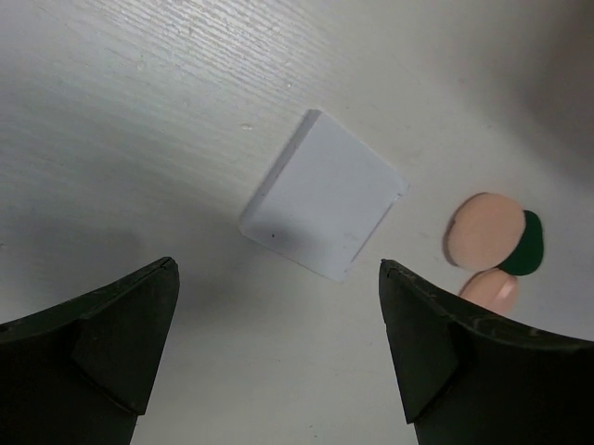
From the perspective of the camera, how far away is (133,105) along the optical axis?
0.522 feet

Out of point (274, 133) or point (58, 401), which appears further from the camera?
point (274, 133)

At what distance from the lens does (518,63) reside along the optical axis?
0.744 feet

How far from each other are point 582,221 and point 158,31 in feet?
1.182

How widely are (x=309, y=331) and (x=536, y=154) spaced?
8.21 inches

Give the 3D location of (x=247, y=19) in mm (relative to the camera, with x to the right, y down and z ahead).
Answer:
(-19, -93, 163)

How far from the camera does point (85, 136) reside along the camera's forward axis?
157 mm

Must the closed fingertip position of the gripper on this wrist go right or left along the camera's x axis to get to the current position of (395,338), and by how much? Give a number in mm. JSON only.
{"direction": "right", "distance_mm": 42}

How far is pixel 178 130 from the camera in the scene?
170 millimetres

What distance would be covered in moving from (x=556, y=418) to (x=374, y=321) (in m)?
0.216

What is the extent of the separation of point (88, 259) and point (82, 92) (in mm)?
77

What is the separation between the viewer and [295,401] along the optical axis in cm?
26.7

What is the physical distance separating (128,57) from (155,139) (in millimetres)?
35

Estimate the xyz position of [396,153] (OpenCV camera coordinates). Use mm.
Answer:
(64, -44, 219)

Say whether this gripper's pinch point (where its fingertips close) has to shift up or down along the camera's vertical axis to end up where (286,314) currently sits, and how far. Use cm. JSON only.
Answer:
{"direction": "down", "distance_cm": 4.0}

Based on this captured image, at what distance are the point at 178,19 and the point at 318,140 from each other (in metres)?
0.085

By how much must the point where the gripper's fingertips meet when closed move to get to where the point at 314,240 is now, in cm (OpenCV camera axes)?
(2.0, -0.8, 6.6)

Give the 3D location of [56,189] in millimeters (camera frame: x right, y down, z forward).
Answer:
(-104, -16, 160)

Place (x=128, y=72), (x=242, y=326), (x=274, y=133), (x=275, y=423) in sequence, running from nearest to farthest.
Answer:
(x=128, y=72), (x=274, y=133), (x=242, y=326), (x=275, y=423)

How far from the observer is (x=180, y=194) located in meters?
0.181

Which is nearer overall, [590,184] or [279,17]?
[279,17]

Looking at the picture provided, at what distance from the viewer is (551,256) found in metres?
0.318

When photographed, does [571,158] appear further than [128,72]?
Yes

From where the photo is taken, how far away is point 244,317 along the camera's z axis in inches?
8.76

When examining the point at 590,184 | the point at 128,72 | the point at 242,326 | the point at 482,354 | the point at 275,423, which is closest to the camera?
the point at 482,354

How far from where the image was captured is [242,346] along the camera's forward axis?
0.754ft

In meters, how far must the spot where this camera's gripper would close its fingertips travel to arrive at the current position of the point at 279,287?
0.077
